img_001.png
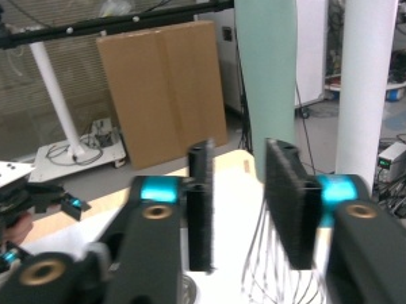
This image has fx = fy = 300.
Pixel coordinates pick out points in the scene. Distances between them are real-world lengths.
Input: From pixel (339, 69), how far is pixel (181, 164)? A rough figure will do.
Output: 1.8 m.
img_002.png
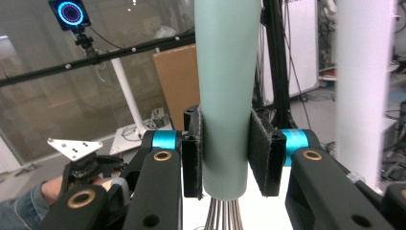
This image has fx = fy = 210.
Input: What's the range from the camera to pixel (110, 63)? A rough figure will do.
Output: 2.4 m.
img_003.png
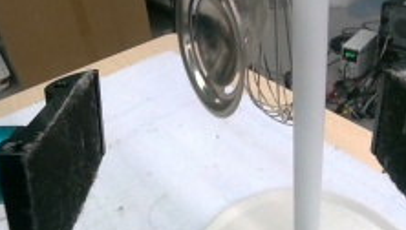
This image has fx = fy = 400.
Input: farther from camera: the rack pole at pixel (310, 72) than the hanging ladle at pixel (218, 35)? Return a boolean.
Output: True
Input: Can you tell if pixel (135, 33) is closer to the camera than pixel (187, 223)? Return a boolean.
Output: False
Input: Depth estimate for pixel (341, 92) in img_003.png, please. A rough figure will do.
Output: 1.7 m.
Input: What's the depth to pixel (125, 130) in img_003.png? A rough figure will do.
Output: 0.6 m.
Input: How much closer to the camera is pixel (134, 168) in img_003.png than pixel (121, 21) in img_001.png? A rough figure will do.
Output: 0.6 m.
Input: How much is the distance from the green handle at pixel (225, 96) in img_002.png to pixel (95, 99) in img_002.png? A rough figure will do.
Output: 2.7 m.
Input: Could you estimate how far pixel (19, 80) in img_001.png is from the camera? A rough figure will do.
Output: 2.3 m.
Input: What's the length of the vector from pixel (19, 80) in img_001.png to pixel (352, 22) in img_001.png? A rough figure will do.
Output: 2.7 m.
